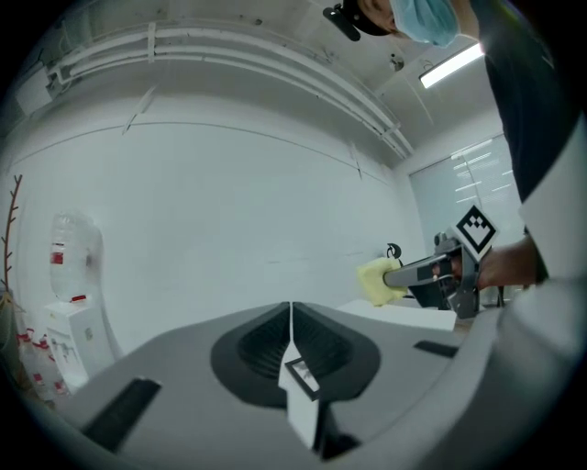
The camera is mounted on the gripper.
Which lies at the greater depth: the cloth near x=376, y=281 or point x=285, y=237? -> Point x=285, y=237
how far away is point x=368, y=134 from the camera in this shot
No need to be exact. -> 2244 mm
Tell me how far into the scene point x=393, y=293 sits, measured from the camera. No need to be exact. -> 182 mm
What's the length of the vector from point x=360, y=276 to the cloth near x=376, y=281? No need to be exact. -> 27 mm
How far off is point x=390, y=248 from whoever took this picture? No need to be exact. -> 1420 mm
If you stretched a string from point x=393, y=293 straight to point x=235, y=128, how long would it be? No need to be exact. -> 1437 mm
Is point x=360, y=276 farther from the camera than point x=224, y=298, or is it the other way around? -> Point x=224, y=298
